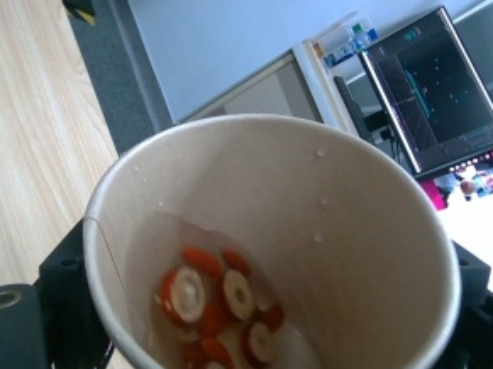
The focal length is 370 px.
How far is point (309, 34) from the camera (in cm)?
133.8
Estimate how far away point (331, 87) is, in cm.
139.8
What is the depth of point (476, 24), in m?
1.69
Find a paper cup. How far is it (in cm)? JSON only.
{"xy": [266, 185], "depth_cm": 11.7}
